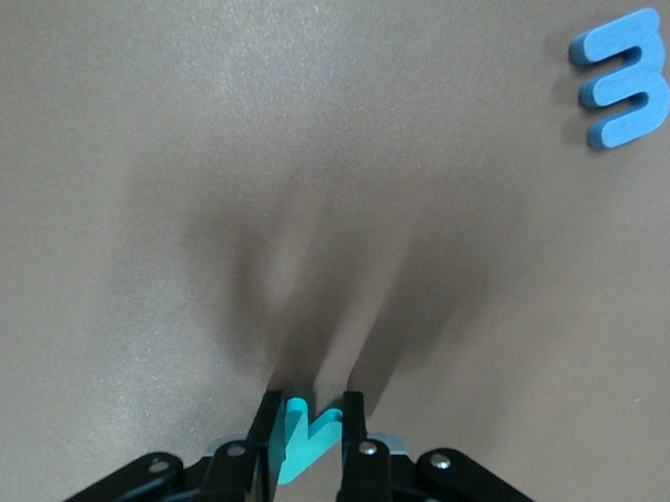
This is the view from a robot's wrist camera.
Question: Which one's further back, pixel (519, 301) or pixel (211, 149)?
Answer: pixel (519, 301)

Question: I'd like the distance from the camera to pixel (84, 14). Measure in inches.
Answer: 4.7

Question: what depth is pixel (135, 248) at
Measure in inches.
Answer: 5.4

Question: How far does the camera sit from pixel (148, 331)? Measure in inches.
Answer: 5.7

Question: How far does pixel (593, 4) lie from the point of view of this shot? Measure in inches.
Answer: 5.0

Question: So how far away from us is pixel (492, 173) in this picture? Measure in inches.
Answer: 5.5

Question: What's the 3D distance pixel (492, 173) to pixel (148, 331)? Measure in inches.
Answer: 5.0

